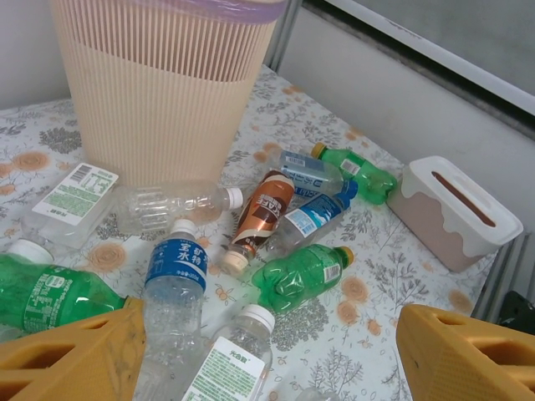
Operator: If you trim the photo inward from its right edge, which gets cut off first, the green bottle at pixel 305,274 or the blue-labelled bottle at pixel 175,267?
a) the green bottle b) the blue-labelled bottle
Robot: a)
Operator: If the blue-labelled bottle at pixel 175,267 tows the green bottle at pixel 305,274 behind it, which way is the pair heading in the image, right or left?
a) right b) left
Robot: b)
